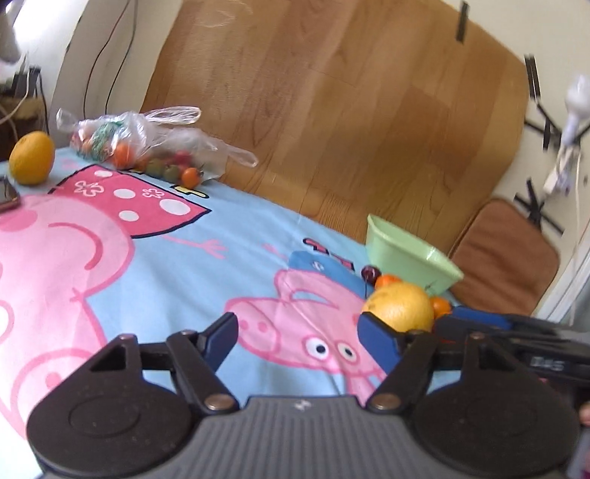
Operator: how much behind the citrus at pixel (401, 308) is the brown cushion at pixel (507, 253)
Robot: 29.6 centimetres
Operator: Between the wooden board at pixel (332, 124) and point (476, 123), what's the distance?
Robot: 28.1 centimetres
Operator: Point (258, 357) or the wooden board at pixel (332, 124): which one is nearer the camera?
Robot: point (258, 357)
Operator: Can you tell how much farther the camera is from point (476, 123) than from point (379, 370)?
Robot: 23.3 centimetres
Operator: Is it more than 10 centimetres from the camera to point (382, 374)?
Robot: yes
Operator: what is distance between the citrus at pixel (401, 308) and the brown cushion at pixel (507, 253)
Robot: 49.7 centimetres
